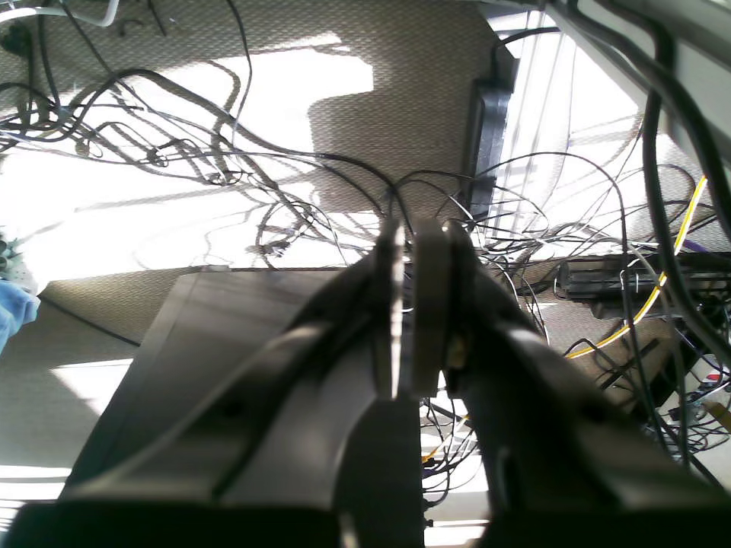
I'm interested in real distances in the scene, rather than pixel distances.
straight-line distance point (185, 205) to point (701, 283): 1002mm
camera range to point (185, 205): 743mm
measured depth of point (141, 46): 571mm
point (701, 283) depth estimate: 771mm
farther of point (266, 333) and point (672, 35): Point (266, 333)
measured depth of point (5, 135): 688mm
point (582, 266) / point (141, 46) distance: 795mm
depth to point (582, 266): 772mm
